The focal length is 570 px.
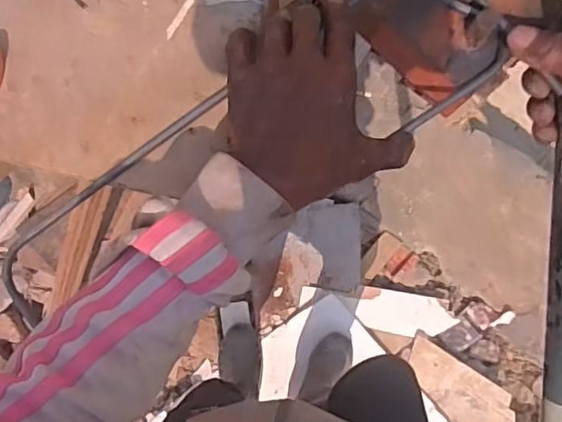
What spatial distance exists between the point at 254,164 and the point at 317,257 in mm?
1063

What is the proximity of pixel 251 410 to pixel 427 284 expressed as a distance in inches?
41.05

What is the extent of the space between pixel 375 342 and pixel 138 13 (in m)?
1.099

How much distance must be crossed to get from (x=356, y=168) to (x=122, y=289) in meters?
0.175

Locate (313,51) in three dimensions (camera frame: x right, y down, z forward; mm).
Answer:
(19, -106, 393)

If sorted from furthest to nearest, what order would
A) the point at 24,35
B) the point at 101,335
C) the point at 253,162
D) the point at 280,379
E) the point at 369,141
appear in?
the point at 280,379 > the point at 24,35 > the point at 369,141 > the point at 253,162 > the point at 101,335

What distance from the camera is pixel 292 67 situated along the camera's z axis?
0.385 meters

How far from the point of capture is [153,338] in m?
0.333

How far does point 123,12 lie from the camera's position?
45.1 centimetres

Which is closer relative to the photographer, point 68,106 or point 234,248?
point 234,248

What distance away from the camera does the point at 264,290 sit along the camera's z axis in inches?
55.48

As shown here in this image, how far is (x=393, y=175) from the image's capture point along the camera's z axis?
1.445m

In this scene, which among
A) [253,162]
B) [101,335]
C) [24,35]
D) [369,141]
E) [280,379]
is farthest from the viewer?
[280,379]

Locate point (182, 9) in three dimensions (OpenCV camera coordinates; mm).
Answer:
(-81, -159, 452)

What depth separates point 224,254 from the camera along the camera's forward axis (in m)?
0.331

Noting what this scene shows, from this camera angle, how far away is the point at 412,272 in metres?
1.452

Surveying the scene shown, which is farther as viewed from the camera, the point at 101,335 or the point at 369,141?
the point at 369,141

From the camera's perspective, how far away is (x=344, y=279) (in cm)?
141.4

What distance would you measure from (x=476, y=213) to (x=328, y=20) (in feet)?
3.753

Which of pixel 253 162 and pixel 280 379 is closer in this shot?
pixel 253 162

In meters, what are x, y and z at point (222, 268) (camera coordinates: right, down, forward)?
(-0.036, 0.034, 0.331)

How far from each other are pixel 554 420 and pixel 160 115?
1.452 feet

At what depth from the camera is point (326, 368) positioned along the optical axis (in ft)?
4.409
